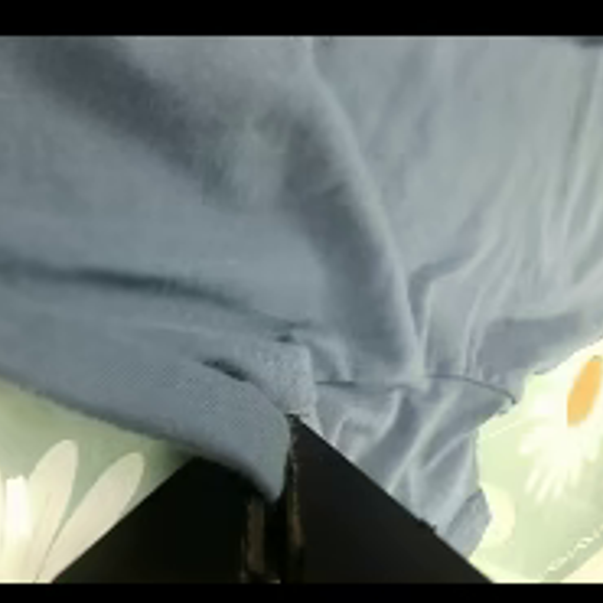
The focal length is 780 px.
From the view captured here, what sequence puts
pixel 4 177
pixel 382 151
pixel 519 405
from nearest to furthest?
1. pixel 4 177
2. pixel 382 151
3. pixel 519 405

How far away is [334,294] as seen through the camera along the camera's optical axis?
0.242 metres

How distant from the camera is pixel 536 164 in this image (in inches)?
12.22

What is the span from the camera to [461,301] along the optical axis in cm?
29.2

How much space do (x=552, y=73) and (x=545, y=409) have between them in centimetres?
15.9

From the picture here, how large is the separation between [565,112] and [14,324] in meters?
0.236

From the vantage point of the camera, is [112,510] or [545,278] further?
[545,278]

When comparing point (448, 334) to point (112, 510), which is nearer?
point (112, 510)

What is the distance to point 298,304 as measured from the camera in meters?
0.233

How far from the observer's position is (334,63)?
22.4 centimetres

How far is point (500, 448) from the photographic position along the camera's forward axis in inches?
13.90

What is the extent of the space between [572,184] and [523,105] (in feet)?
0.178

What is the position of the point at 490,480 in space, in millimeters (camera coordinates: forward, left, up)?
(355, -86, -81)

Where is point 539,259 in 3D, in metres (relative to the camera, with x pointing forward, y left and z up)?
(0.324, -0.097, 0.017)

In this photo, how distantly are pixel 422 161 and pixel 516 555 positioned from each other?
0.769 ft

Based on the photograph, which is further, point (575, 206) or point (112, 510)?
point (575, 206)

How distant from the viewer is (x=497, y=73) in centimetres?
27.9

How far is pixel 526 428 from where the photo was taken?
36.7 cm

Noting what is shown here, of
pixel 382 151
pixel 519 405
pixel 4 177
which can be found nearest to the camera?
pixel 4 177

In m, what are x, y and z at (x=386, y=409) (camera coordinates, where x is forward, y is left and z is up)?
(0.267, -0.029, -0.037)

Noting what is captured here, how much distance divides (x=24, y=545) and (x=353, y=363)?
0.114 m

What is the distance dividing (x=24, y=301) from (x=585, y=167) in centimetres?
25.0

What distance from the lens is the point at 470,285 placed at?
0.294m
